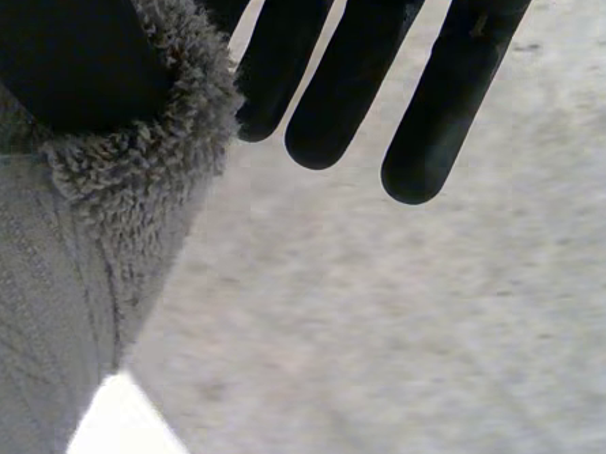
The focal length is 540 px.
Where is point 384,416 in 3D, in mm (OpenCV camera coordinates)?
(82, 193, 575)

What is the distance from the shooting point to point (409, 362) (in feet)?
1.880

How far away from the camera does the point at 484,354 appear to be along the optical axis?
0.559 metres

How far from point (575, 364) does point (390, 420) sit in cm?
18.3

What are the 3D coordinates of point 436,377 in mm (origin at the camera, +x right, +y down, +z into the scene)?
(132, 150, 567)

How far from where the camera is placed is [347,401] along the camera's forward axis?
58.2 cm

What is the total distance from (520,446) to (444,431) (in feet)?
0.225

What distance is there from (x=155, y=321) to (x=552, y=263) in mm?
428

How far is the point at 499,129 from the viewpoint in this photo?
0.562 metres

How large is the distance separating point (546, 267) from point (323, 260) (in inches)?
8.60

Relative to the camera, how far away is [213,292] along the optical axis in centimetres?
61.5

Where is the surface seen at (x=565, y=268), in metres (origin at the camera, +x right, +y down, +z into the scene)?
(0.251, 0.039, 0.548)

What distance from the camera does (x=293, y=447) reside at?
0.590 metres

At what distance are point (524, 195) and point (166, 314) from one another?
408 mm

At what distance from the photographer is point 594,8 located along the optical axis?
0.546 m

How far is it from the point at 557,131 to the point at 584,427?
28.1cm

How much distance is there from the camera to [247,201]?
61.2 cm

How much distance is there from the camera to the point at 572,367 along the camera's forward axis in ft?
1.785
